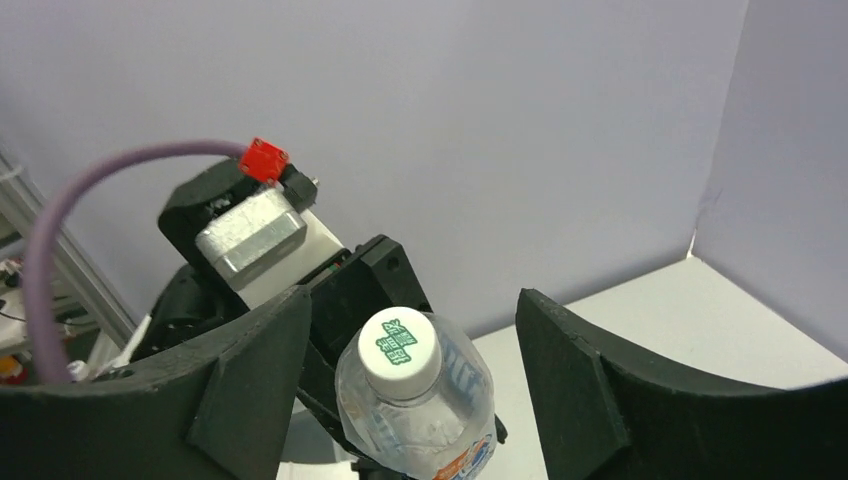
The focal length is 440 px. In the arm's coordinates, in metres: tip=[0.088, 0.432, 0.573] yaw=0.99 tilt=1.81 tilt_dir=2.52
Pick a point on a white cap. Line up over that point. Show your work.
White cap: pixel (398, 349)
Going straight down, the gripper lands at: (420, 330)
Offset right in the image ≈ -0.009 m
Offset up in the image ≈ -0.006 m
Image right, in the arm's axes = (cos(yaw), sin(yaw)) = (cos(0.99), sin(0.99)) = (0.549, 0.836)
Image up, in the arm's axes = (-sin(yaw), cos(yaw)) = (-0.836, 0.549)
Move = offset right × image right + offset up × image up = -0.009 × (0.549, 0.836) + (-0.006) × (-0.836, 0.549) = (0.000, -0.011) m
Target = tip + move = (0.088, 0.432) + (0.000, -0.011) = (0.088, 0.421) m
Length of the move = √(0.000² + (-0.011)²) = 0.011 m
Lined up before the move (within 0.02 m)? 0.011 < 0.02, so yes
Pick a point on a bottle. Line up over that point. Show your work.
Bottle: pixel (413, 377)
Going straight down, the gripper lands at: (420, 330)
Offset right in the image ≈ -0.005 m
Offset up in the image ≈ -0.015 m
Image right, in the arm's axes = (cos(yaw), sin(yaw)) = (cos(0.99), sin(0.99)) = (0.549, 0.836)
Image up, in the arm's axes = (-sin(yaw), cos(yaw)) = (-0.836, 0.549)
Move = offset right × image right + offset up × image up = -0.005 × (0.549, 0.836) + (-0.015) × (-0.836, 0.549) = (0.010, -0.012) m
Target = tip + move = (0.088, 0.432) + (0.010, -0.012) = (0.098, 0.420) m
Length of the move = √(0.010² + (-0.012)²) = 0.016 m
Lined up before the move (within 0.02 m)? 0.016 < 0.02, so yes
